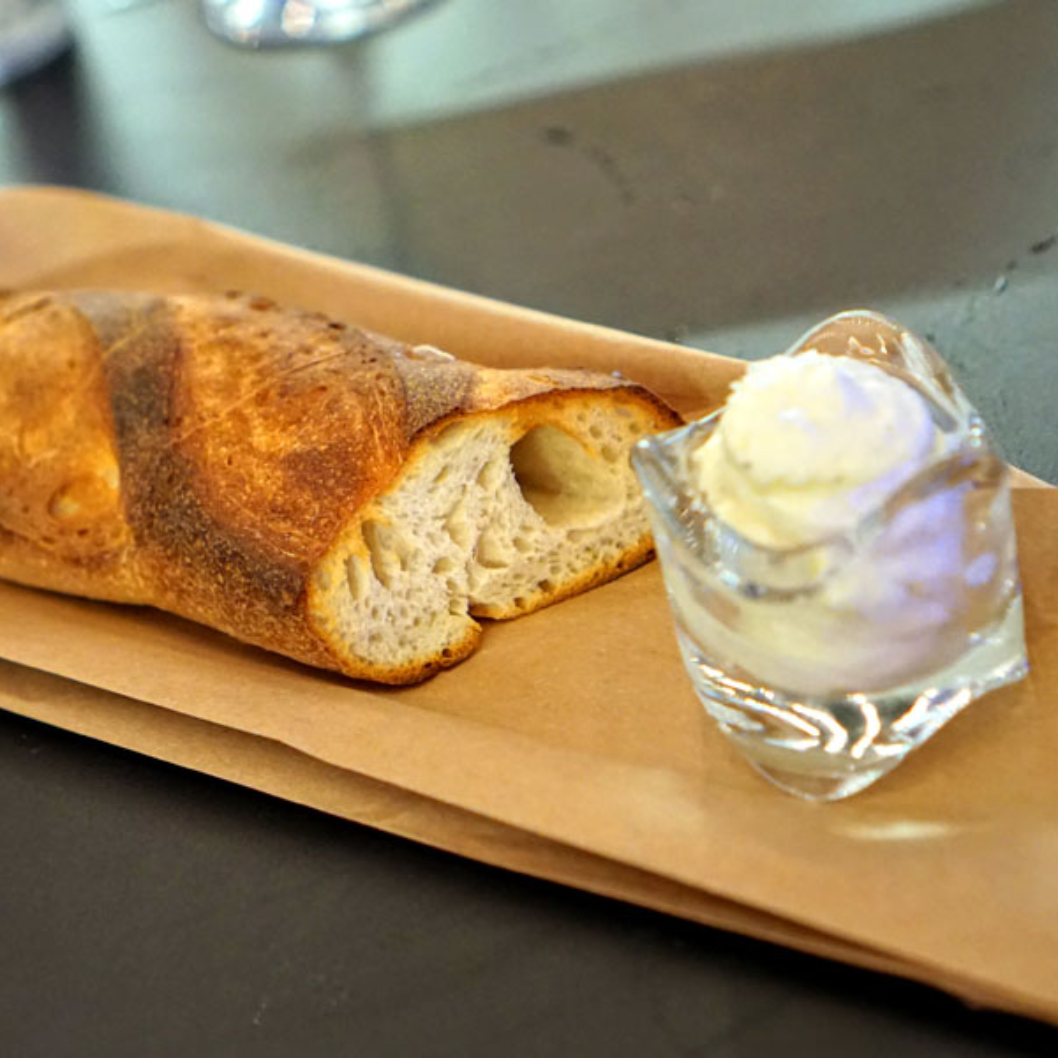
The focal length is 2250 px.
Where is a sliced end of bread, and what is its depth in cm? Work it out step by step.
Pixel: (484, 529)
Endpoints: (325, 642), (663, 409)
Size in pixels = sqrt((663 - 325)**2 + (642 - 409)**2) = 411 px
Real size ~ 7.3 cm
Distance = focal length * real size / size in pixels = 2250 * 7.3 / 411 = 40.0 cm
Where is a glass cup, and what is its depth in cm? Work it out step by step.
Pixel: (849, 591)
Endpoints: (767, 778), (944, 365)
Size in pixels = sqrt((944 - 767)**2 + (778 - 365)**2) = 449 px
Real size ~ 6.8 cm
Distance = focal length * real size / size in pixels = 2250 * 6.8 / 449 = 34.1 cm
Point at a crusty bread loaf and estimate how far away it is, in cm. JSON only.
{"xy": [253, 469], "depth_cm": 40.3}
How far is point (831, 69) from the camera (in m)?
0.53
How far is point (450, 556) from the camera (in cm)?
39.9
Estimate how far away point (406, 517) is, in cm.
39.6
